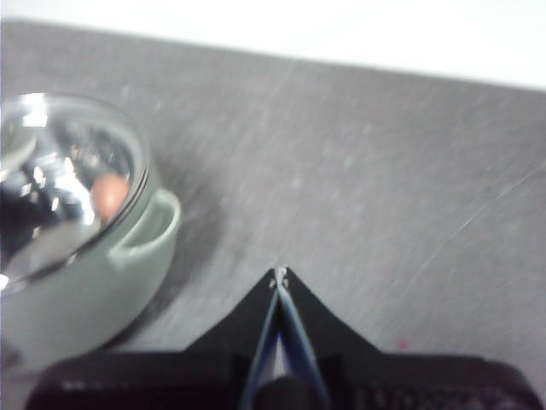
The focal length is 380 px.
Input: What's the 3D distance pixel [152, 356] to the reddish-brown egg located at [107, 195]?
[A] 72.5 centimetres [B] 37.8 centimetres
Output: B
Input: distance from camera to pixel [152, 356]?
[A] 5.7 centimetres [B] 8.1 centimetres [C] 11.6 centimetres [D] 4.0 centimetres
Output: A
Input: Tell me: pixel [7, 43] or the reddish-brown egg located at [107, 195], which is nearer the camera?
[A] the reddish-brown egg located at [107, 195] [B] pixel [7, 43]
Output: A
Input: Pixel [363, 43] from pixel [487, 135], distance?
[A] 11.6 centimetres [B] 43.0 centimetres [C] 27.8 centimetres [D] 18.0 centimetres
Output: C
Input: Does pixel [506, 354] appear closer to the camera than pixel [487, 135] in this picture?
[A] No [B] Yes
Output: B
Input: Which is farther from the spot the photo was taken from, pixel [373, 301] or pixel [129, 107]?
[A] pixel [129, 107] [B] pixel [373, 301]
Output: A
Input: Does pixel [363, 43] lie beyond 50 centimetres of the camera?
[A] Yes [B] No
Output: A
